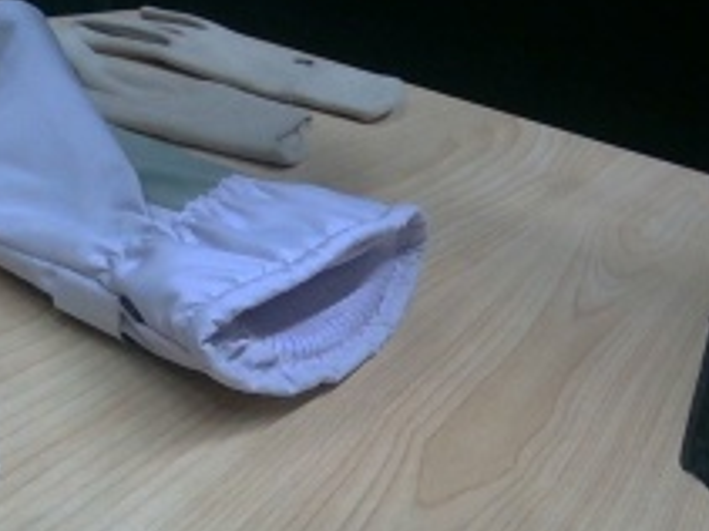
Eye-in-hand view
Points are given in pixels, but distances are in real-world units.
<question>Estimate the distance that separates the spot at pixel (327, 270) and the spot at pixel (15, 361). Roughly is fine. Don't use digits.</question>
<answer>Nine centimetres</answer>
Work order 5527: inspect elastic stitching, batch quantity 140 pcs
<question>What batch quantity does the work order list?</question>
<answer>140 pcs</answer>
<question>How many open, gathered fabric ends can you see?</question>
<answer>There is one open, gathered end.</answer>
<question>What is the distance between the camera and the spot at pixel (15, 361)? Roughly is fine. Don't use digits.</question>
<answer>Twenty centimetres</answer>
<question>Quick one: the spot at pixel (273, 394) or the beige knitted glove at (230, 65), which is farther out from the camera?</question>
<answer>The beige knitted glove at (230, 65)</answer>
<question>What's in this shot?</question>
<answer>A pale fabric sleeve with a gathered, open cuff lies on a wood-grain table, with the beige fingers of a glove behind it.</answer>
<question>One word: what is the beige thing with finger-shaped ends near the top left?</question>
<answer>Glove</answer>
